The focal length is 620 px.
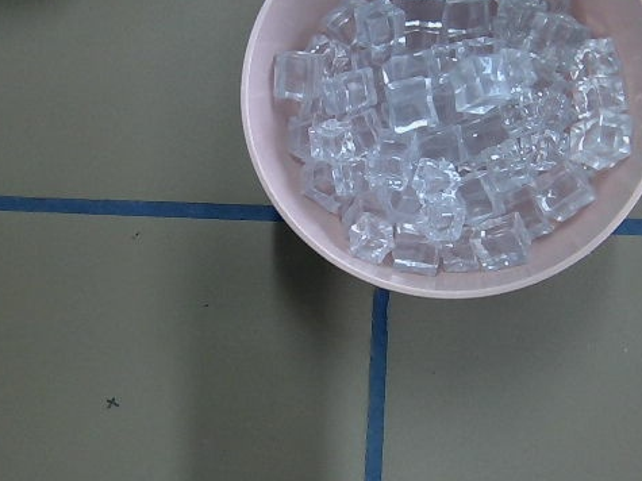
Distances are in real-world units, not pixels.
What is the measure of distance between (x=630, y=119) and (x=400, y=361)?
0.186 m

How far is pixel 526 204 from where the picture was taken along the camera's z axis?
1.073ft

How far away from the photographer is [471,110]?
1.072 ft

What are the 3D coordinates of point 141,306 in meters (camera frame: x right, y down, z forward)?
(-0.115, 0.042, 0.403)

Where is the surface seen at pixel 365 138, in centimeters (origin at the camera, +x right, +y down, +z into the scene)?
(2.4, -5.5, 33.7)

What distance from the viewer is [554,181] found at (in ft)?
1.066

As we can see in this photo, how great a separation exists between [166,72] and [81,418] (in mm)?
231

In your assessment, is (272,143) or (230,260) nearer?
(272,143)

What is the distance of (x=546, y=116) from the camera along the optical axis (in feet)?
1.072

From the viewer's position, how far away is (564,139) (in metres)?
0.326

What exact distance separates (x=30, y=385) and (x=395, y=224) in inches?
10.20

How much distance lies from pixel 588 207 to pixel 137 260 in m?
0.272

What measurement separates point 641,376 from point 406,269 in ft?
0.539

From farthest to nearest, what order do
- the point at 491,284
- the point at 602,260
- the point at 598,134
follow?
the point at 602,260
the point at 598,134
the point at 491,284

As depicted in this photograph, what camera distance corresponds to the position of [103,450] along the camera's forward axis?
39.6cm

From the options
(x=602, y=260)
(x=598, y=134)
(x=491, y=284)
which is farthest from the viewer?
(x=602, y=260)

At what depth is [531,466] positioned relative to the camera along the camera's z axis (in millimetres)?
370

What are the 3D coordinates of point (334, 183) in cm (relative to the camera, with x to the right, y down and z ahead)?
(0.7, -3.1, 34.1)

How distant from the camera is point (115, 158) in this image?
1.358ft

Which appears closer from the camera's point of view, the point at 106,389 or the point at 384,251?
the point at 384,251

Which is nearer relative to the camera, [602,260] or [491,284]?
[491,284]

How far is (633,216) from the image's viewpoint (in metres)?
0.379

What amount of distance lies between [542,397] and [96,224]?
30.1 cm
